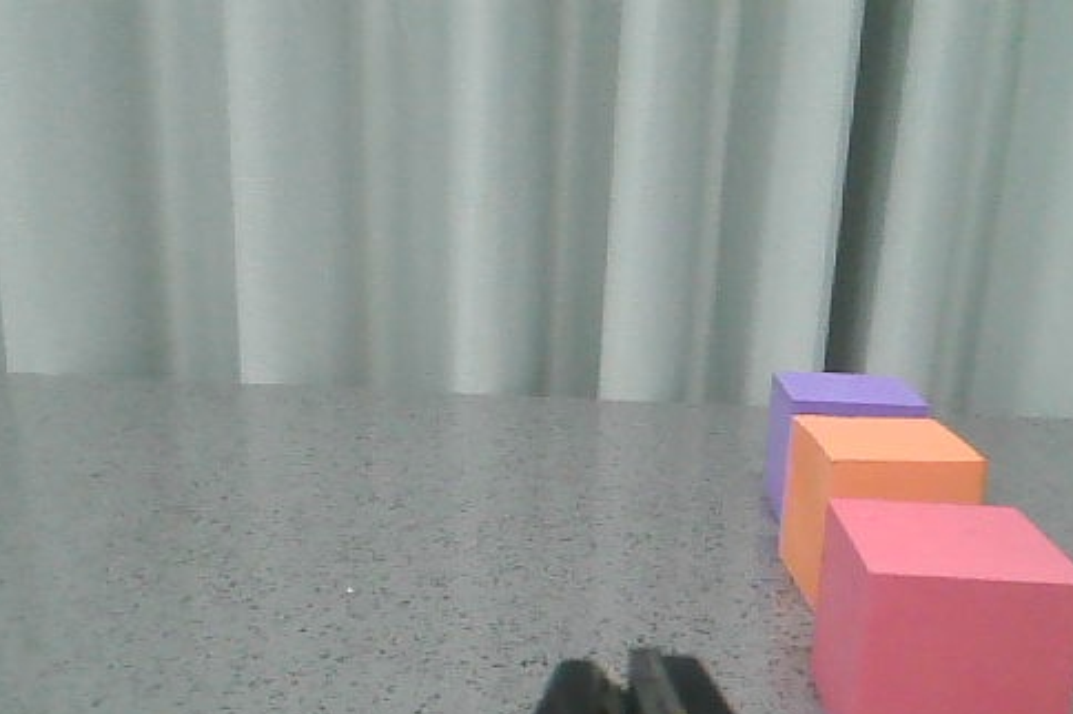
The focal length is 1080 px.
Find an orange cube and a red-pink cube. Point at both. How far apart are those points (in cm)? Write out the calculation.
Orange cube: at (914, 460), depth ≈ 38.8 cm
Red-pink cube: at (954, 610), depth ≈ 29.1 cm
Gap in the image plane ≈ 4.5 cm
Depth gap = 38.8 - 29.1 = 9.7 cm
Distance = √(gap in the image plane² + depth gap²) = √(4.5² + 9.7²) = 10.7 cm
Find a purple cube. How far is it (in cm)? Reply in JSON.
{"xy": [801, 393], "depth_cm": 48.8}
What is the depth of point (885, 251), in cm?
70.3
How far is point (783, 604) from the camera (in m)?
0.411
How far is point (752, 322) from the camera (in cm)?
71.8
